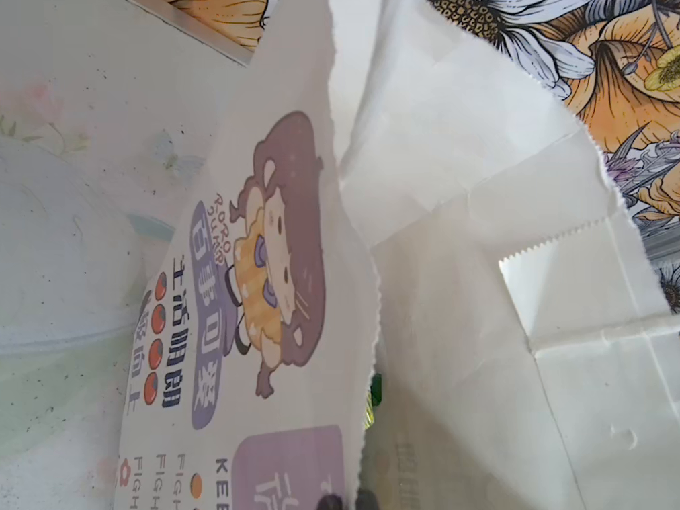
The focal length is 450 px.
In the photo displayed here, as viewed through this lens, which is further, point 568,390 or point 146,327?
point 146,327

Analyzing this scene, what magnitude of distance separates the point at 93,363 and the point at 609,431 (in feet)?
0.954

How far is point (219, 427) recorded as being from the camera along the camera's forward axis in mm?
159

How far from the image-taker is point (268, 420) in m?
0.130

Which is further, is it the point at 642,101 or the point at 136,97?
the point at 642,101

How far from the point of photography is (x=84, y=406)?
28.3 centimetres

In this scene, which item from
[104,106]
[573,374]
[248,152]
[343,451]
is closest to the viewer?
[343,451]

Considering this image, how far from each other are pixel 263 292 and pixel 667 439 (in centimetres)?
15.7

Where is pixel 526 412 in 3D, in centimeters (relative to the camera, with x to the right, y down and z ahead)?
(8.3, 6.6, 19.9)

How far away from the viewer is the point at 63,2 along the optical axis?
1.205 feet

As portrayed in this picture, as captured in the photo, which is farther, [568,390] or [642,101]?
[642,101]

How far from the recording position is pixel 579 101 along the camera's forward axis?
1.699ft

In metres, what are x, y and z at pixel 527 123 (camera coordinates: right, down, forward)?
(0.074, -0.048, 0.176)

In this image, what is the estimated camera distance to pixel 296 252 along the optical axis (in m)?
0.122

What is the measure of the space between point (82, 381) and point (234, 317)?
7.46 inches

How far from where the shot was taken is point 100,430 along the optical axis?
0.929 feet

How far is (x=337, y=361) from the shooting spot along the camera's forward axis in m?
0.102

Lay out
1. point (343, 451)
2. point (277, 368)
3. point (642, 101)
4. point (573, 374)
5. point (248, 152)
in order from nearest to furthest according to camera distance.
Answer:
point (343, 451) → point (277, 368) → point (248, 152) → point (573, 374) → point (642, 101)

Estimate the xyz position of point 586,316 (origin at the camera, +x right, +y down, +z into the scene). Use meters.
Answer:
(0.101, 0.023, 0.182)

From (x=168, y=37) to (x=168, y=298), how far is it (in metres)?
0.287

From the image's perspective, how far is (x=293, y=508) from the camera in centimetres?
11.4

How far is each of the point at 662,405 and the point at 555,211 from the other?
79 millimetres

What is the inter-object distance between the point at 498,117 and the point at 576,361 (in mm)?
98
